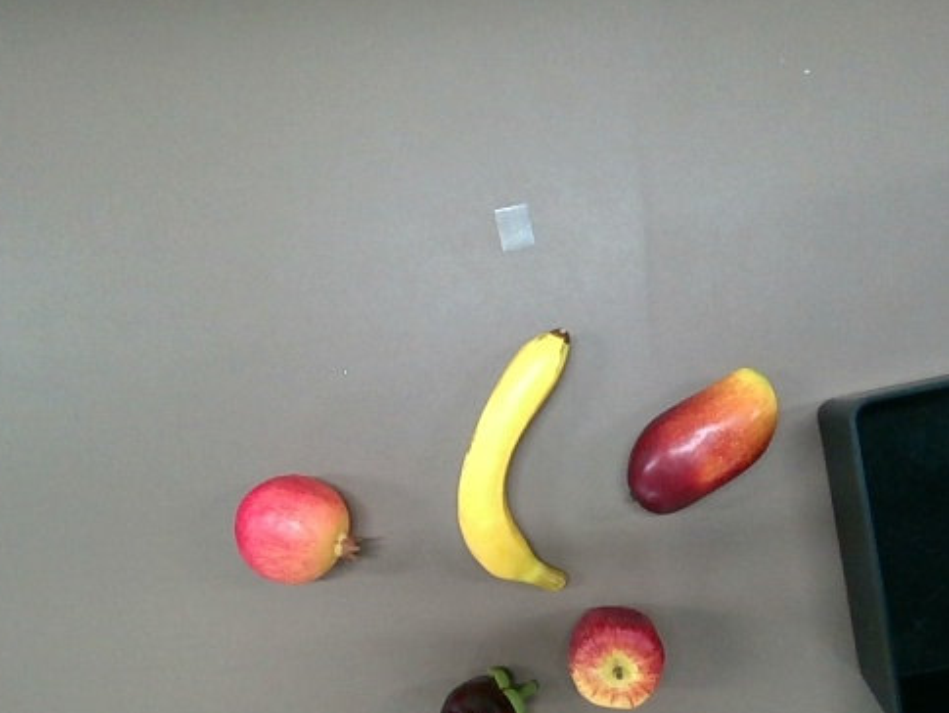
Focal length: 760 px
<question>Could you tell me whether the apple would fit into a gap 1.4 inches wide? Return a boolean.</question>
<answer>False</answer>
<question>How far off is the apple near column 613, row 659 from the banana near column 486, row 467?</question>
<answer>6 inches</answer>
